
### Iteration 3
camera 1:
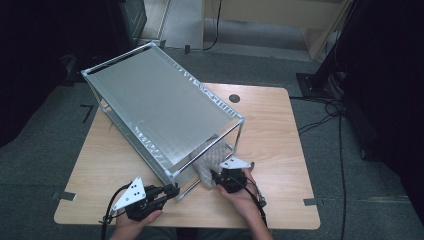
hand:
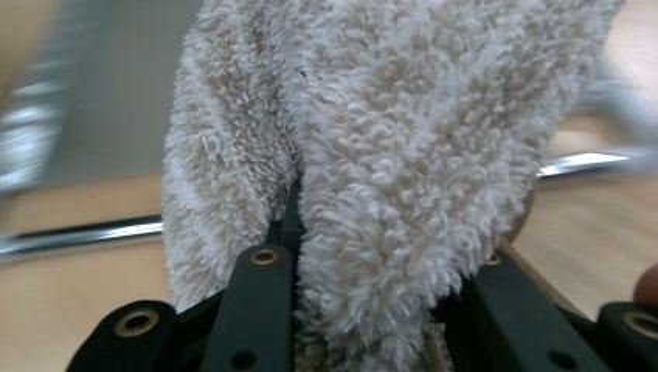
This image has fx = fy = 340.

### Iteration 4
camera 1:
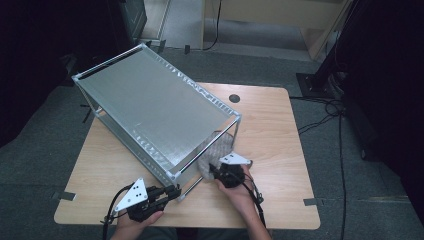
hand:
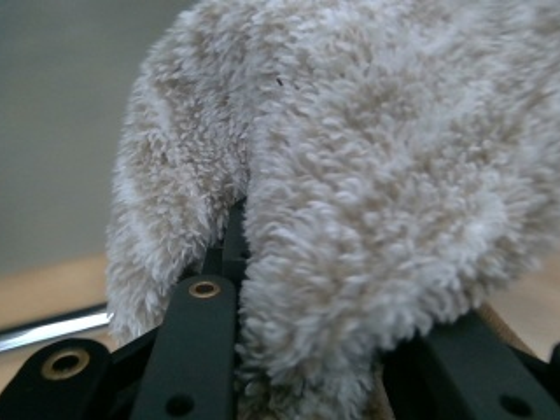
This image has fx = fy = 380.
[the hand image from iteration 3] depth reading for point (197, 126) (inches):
4.0
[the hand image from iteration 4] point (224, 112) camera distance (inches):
3.6
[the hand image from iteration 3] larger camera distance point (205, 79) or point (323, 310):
point (205, 79)
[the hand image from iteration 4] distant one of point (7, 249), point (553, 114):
point (7, 249)
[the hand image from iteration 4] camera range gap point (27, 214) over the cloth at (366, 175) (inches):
3.0
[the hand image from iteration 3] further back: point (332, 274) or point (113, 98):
point (113, 98)
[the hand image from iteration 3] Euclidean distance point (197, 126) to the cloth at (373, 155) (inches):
2.2
